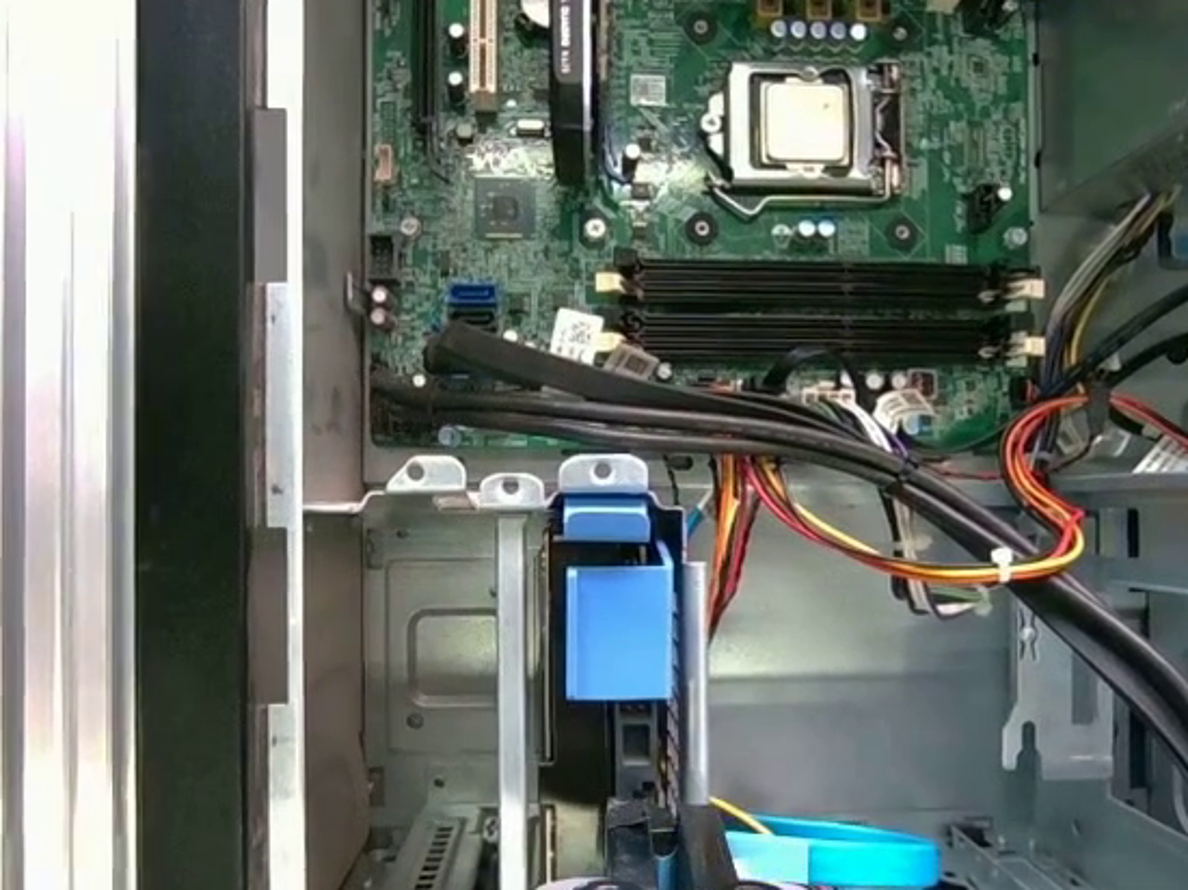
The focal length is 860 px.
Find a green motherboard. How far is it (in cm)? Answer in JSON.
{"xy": [471, 206], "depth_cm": 30.7}
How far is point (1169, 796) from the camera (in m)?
0.318
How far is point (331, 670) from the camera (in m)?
0.265
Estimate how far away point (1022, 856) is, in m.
0.315
